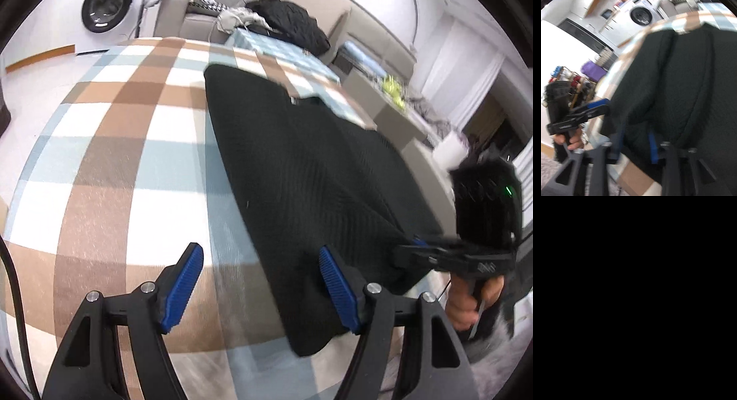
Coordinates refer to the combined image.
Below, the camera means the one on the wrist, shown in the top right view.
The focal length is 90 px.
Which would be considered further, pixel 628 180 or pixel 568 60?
pixel 568 60

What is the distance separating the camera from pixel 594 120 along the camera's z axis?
27.5cm

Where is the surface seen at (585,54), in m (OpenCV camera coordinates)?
(-1.544, -1.325, 2.132)

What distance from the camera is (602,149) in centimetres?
6.2

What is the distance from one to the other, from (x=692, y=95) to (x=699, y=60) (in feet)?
0.221

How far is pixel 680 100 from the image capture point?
0.109 metres

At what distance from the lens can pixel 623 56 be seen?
41.4 centimetres

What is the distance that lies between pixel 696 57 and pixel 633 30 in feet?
8.958

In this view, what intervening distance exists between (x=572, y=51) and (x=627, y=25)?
1.739 meters

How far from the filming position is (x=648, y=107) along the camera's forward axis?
0.458 ft

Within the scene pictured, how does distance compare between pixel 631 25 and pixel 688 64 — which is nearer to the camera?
pixel 688 64

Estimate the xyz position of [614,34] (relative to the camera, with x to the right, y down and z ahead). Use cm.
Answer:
(-79.9, -219.5, 250.9)

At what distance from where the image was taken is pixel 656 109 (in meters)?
0.135

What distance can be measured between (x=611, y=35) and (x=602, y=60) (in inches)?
71.63

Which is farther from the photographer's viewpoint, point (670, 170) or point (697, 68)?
point (697, 68)

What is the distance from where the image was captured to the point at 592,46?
2812 mm

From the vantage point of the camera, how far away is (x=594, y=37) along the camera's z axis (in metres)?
2.681

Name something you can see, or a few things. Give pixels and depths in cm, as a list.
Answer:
- purple bag (592, 71): 147.3 cm
